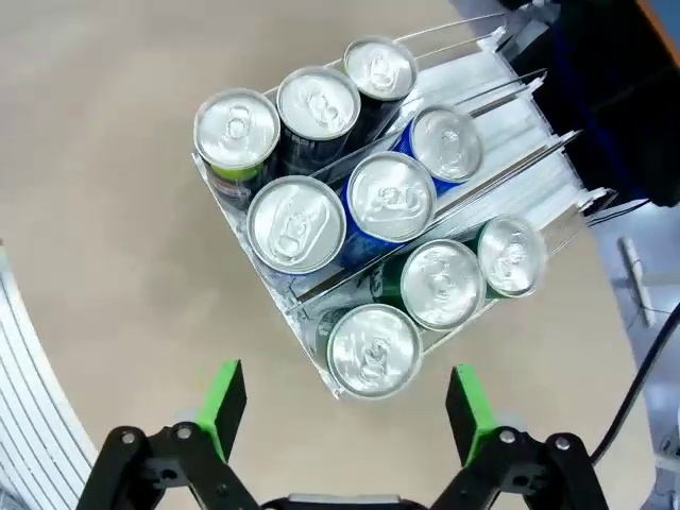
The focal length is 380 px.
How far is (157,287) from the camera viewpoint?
31.4 cm

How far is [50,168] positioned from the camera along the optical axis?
11.86 inches

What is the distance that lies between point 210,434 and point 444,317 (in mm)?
146

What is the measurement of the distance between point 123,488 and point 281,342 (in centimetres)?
25.7

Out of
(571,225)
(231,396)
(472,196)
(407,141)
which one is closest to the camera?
(231,396)

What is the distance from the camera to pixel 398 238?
0.675 ft

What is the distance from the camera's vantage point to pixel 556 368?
1.230 feet

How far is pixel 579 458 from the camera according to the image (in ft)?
0.252

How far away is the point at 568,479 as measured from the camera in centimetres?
7.1

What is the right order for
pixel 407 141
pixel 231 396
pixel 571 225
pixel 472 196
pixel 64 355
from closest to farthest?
pixel 231 396, pixel 407 141, pixel 64 355, pixel 472 196, pixel 571 225

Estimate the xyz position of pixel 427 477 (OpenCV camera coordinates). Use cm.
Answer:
(9.0, 21.4, 33.9)

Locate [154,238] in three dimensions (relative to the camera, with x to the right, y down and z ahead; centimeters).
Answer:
(-16.5, -2.5, 31.7)

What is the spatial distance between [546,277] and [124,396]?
447 mm

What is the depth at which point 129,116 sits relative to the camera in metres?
0.320

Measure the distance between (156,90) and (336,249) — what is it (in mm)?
280

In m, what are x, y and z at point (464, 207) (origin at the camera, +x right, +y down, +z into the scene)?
(0.127, -0.058, 0.366)

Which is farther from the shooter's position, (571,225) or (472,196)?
(571,225)

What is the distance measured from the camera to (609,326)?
0.396 m

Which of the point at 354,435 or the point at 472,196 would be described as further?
the point at 472,196

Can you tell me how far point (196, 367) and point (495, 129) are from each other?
39.1cm

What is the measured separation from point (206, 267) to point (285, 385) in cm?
12.5

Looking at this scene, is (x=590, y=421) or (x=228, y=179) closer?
(x=228, y=179)

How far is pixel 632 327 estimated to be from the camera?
1.503 m
